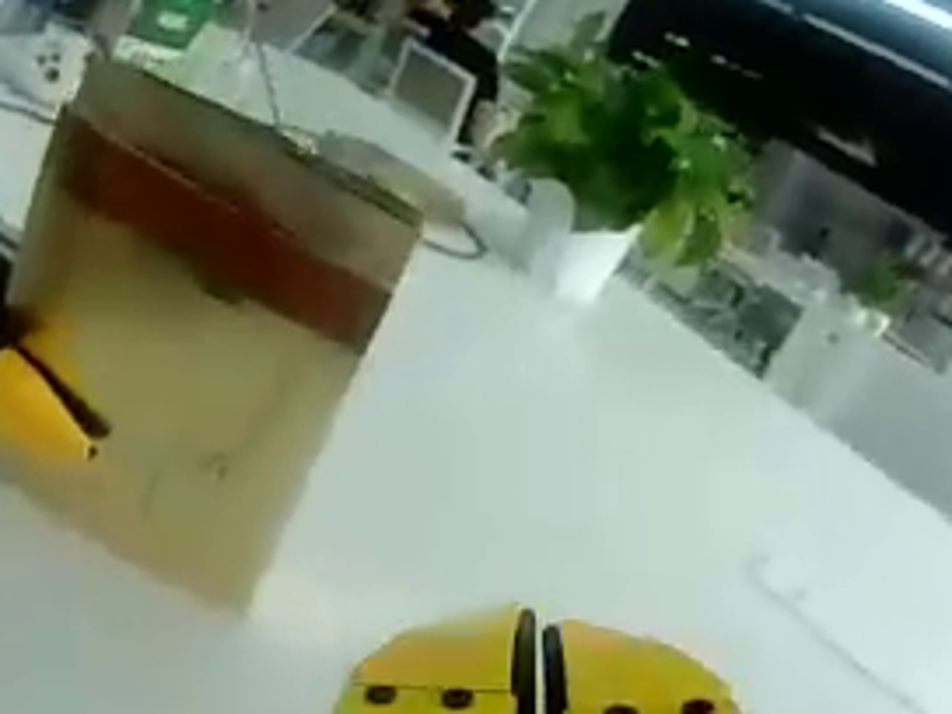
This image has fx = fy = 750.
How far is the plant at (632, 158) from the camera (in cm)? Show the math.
Actual size ~ 34.6 cm
Edge pixels: (520, 56), (722, 239)
Apparent size = sqrt((722 - 520)**2 + (239 - 56)**2) = 273 px
Depth = focal length * actual size / apparent size = 750 * 34.6 / 273 = 95.1 cm
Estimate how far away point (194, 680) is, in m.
0.202
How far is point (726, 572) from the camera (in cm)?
49.2
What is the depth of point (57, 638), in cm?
17.9
